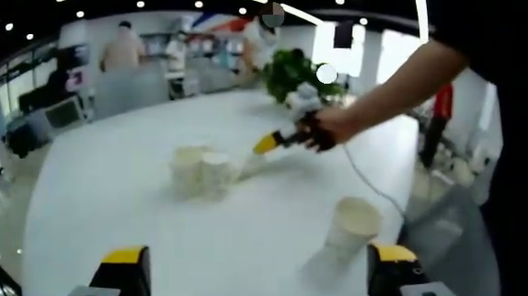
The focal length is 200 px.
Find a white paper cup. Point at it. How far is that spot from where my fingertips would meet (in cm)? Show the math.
Where the fingertips would meet: pixel (251, 240), depth ~ 12.4 cm
White paper cup: pixel (216, 165), depth ~ 33.2 cm
Ahead = object depth - fingertip depth = 33.2 - 12.4 = 20.8 cm
Right of the fingertips ~ -6.3 cm
Down from the fingertips ~ -4.8 cm
Distance = sqrt(ahead**2 + right**2 + down**2) = sqrt(20.8**2 + (-6.3)**2 + (-4.8)**2) = 22.3 cm
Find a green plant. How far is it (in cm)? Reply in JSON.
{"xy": [290, 69], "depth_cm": 70.5}
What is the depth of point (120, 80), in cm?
82.2
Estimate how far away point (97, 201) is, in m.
0.32
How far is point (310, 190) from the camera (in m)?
0.41
